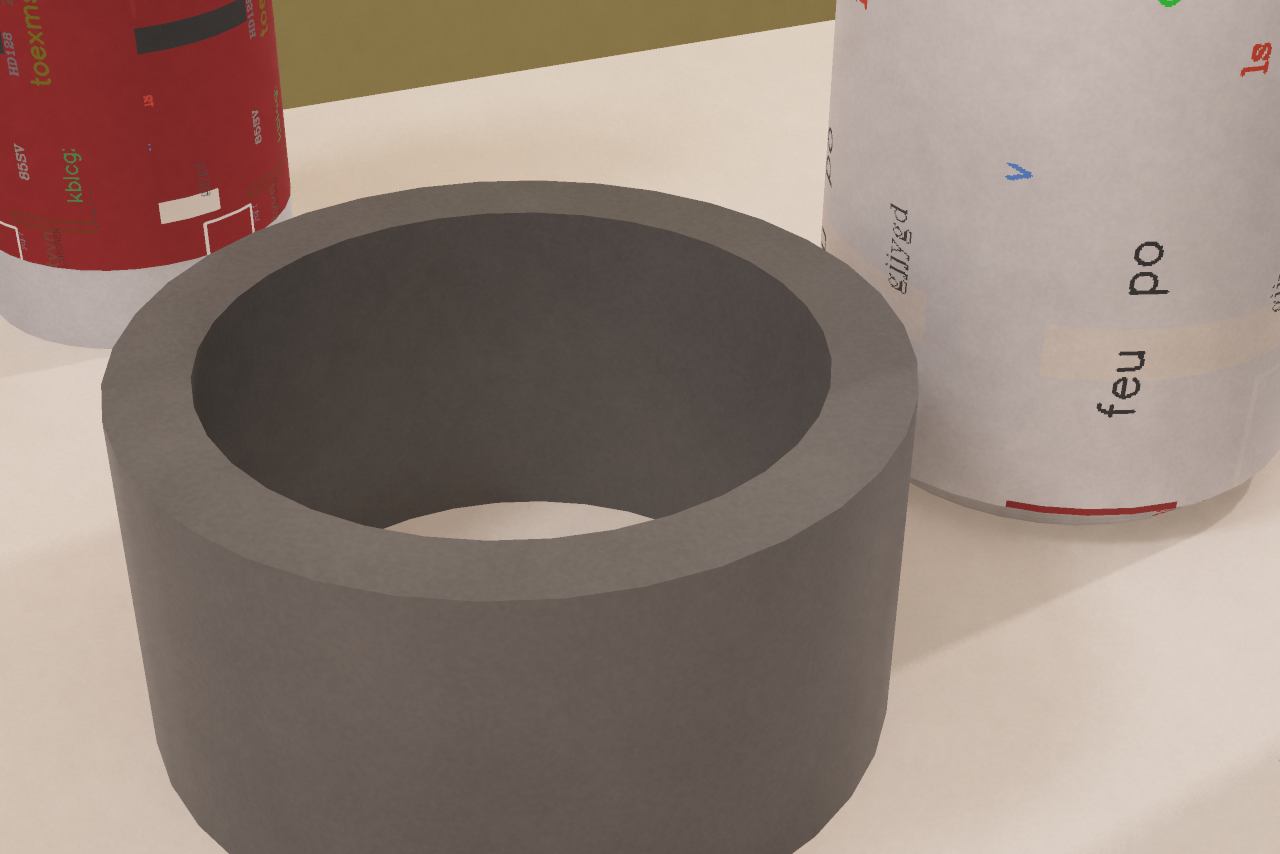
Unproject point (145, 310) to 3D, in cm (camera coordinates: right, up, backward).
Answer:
(-6.1, 1.4, -23.8)

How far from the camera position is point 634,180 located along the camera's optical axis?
15.03 inches

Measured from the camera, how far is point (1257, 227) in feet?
0.835

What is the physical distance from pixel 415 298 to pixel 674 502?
0.049m

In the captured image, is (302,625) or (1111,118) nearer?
(302,625)

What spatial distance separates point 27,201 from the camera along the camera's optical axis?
0.312 m

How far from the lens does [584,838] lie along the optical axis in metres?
0.208

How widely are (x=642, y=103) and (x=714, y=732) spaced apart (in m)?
0.232

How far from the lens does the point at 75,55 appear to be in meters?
0.296

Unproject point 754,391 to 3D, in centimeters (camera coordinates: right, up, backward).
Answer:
(1.5, 0.5, -25.9)

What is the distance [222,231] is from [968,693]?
149mm

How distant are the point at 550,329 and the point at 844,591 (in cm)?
7.6

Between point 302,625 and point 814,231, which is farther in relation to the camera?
point 814,231

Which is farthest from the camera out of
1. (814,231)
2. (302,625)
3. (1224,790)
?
(814,231)

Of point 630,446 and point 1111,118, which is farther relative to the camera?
point 630,446

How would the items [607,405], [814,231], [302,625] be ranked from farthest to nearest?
[814,231] > [607,405] > [302,625]

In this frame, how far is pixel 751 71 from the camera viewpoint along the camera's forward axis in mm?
430

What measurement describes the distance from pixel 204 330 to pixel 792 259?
2.98 inches

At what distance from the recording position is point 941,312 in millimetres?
266

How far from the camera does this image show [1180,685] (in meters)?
0.253

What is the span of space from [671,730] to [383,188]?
0.199m

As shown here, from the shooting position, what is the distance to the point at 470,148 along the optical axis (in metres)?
0.394

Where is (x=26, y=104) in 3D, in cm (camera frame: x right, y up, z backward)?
(-9.7, 5.1, -30.1)
